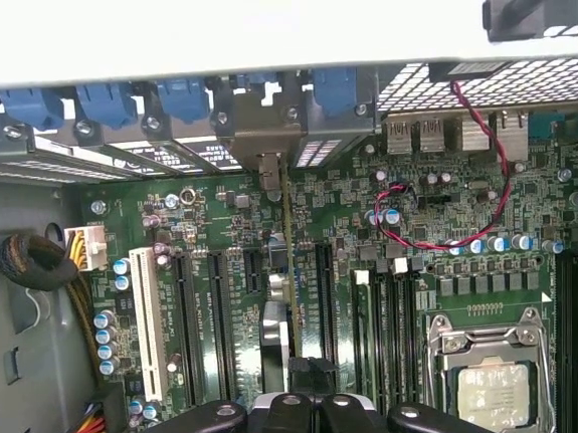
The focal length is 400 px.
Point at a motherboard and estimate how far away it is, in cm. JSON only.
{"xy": [218, 260], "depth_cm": 22.7}
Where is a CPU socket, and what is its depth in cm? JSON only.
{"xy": [487, 374], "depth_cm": 23.3}
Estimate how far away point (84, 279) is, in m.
0.225
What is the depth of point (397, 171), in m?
0.225
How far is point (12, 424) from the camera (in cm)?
16.8
